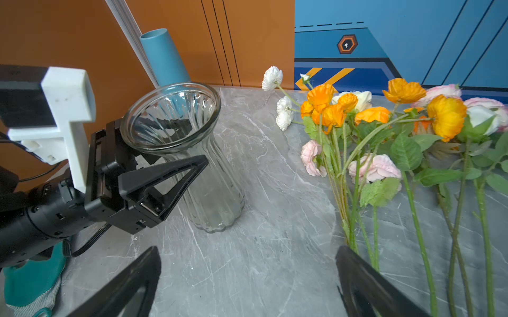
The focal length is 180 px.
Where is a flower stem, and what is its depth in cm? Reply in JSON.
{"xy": [404, 176], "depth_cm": 28.8}
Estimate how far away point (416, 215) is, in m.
0.265
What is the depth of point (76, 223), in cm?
16.9
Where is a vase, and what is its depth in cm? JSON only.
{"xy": [168, 123], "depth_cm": 22.3}
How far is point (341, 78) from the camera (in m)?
0.516
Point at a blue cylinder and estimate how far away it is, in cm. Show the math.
Location: (170, 70)
Edges: (150, 64), (178, 52)
Apparent size = √((178 - 150)² + (64 - 52)²) = 30 px
Physical size ≈ 7.6 cm
Distance from the camera = focal length × physical size / apparent size = 180 × 7.6 / 30 = 45.6 cm
